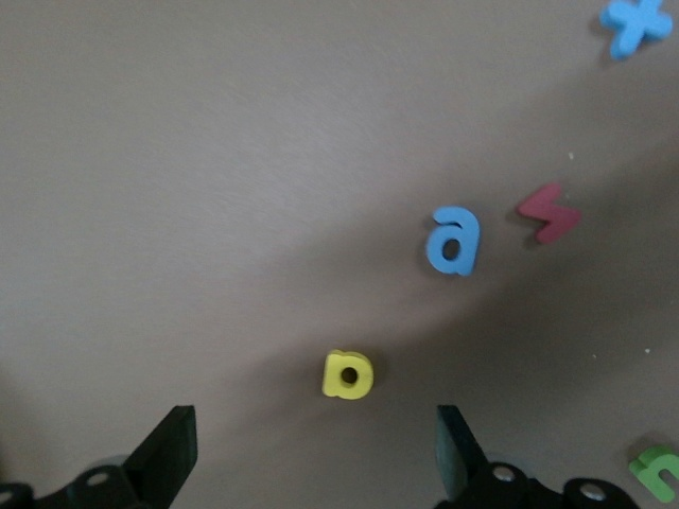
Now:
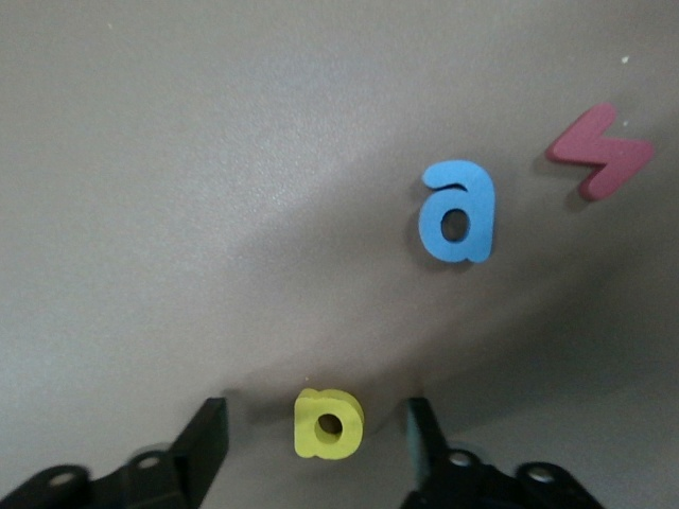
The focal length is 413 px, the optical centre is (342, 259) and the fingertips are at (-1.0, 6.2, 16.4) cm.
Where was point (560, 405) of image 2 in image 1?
[506, 376]
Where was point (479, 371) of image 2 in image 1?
[456, 347]
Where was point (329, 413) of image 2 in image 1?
[350, 367]
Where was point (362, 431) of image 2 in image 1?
[372, 381]
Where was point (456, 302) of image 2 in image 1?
[446, 300]
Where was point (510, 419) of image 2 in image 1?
[473, 381]
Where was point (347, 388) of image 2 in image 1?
[364, 351]
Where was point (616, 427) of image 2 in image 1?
[541, 395]
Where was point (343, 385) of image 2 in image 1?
[361, 348]
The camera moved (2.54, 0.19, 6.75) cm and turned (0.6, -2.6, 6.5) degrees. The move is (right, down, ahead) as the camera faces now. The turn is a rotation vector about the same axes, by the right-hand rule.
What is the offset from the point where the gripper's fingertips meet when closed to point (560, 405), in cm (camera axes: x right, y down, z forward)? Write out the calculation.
In image 1: (506, 376)
Lens distortion: small
With the camera's turn undone = (506, 376) rotated by (-0.6, 2.6, -6.5) degrees = (541, 362)
Shift in y = 362 - 405 = -43 px
Pixels from centre = 362 - 259 = 103 px
Depth = (focal length · move down - pixels from centre · move ahead) / shift = (413 · 0.19 - 103 · 6.75) / (-43) = (78.47 - 695.25) / (-43) = -616.78 / (-43) = 14.3 cm
Right of the camera = (x - centre x) · depth / focal length = (560 - 342) · 14.3 / 413 = 7.5 cm
Down from the camera = (y - centre y) · depth / focal length = (405 - 259) · 14.3 / 413 = 5.1 cm
Offset = (right, down, depth) - fingertips = (7.5, 5.1, 14.3) - (-1.0, 6.2, 16.4) = (8.5, -1.1, -2.1) cm
Between the fingers? no
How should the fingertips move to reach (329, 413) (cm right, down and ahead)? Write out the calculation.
In image 1: (350, 367)
Lens distortion: small
With the camera's turn undone = (350, 367) rotated by (-0.6, 2.6, -6.5) degrees = (381, 369)
Shift in x = 381 - 329 = 52 px
Pixels from centre = 381 - 342 = 39 px
Depth = (focal length · move right - pixels from centre · move ahead) / shift = (413 · 2.54 - 39 · 6.75) / 52 = (1049.02 - 263.25) / 52 = 785.77 / 52 = 15.1 cm
Right of the camera = (x - centre x) · depth / focal length = (329 - 342) · 15.1 / 413 = -0.5 cm
Down from the camera = (y - centre y) · depth / focal length = (413 - 259) · 15.1 / 413 = 5.6 cm
Offset = (right, down, depth) - fingertips = (-0.5, 5.6, 15.1) - (-1.0, 6.2, 16.4) = (0.5, -0.6, -1.3) cm
Between the fingers? yes
